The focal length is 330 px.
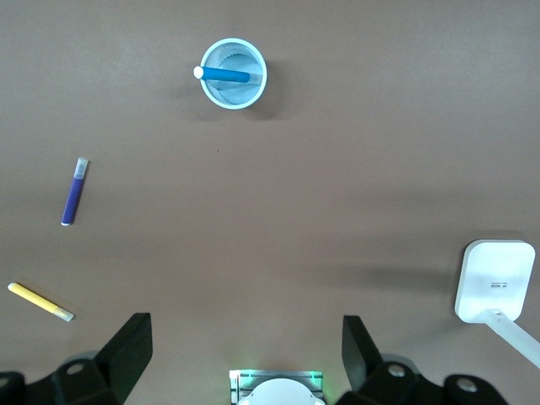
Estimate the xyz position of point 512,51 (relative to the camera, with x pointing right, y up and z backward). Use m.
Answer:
(0.378, 0.239, -0.509)

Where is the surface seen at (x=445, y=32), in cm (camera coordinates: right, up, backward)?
(27.1, 26.7, -50.4)

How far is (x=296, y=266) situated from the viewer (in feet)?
2.03

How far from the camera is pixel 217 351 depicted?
2.217 feet

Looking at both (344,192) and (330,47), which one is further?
(344,192)

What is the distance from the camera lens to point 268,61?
0.52m

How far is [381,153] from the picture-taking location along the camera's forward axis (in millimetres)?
557

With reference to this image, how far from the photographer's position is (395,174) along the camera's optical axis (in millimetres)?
567

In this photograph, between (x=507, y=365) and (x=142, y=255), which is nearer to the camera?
(x=142, y=255)

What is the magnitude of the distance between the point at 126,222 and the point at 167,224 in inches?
3.05

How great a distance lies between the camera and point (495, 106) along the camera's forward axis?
1.745 ft

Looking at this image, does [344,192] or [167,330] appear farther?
[167,330]

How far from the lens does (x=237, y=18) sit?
50.7cm

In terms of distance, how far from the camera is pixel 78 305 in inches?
25.77

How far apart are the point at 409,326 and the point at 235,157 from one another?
0.47 metres

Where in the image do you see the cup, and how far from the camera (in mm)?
(234, 95), 533 mm

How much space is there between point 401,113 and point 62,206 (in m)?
0.62

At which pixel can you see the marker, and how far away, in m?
(226,76), 0.453 m

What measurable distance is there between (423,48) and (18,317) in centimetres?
91.3
